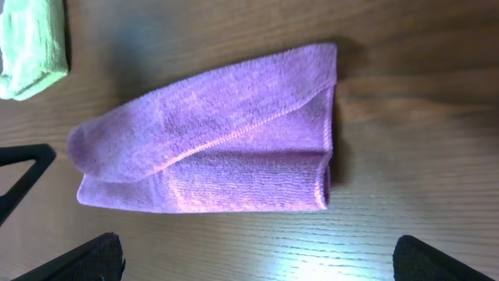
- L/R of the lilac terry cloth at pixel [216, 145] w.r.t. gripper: left
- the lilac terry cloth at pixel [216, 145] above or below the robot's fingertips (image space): above
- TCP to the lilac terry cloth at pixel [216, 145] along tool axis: 14 cm
